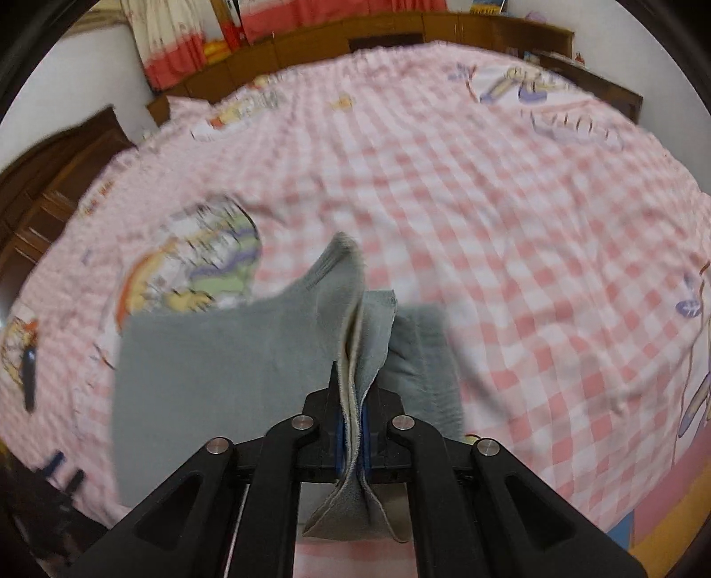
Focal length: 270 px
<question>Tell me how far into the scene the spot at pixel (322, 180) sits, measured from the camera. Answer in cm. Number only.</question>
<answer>29.2</answer>
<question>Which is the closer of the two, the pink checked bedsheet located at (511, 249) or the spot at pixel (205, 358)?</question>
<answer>spot at pixel (205, 358)</answer>
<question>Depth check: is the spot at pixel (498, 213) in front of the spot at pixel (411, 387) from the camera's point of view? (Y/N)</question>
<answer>N</answer>
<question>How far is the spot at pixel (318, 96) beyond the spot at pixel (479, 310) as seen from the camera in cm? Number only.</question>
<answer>28.1</answer>
